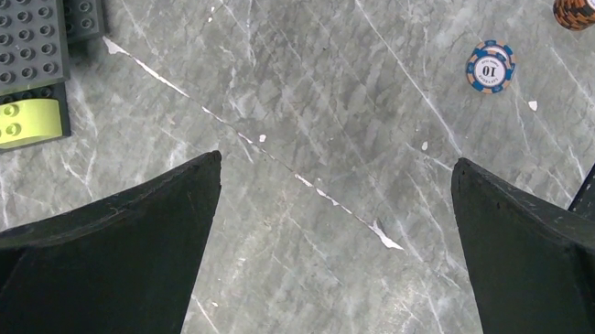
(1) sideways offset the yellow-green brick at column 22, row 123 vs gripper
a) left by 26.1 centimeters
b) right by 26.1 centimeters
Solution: a)
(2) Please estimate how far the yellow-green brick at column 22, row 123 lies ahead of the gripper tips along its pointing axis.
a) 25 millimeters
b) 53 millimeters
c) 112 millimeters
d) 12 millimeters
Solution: c)
